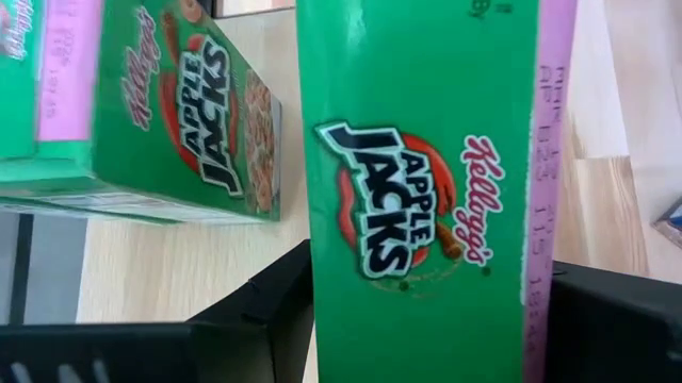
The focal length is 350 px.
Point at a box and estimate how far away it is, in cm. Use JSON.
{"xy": [434, 78], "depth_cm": 4.6}
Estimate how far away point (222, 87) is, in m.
0.144
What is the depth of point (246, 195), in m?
0.161
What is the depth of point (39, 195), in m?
0.097
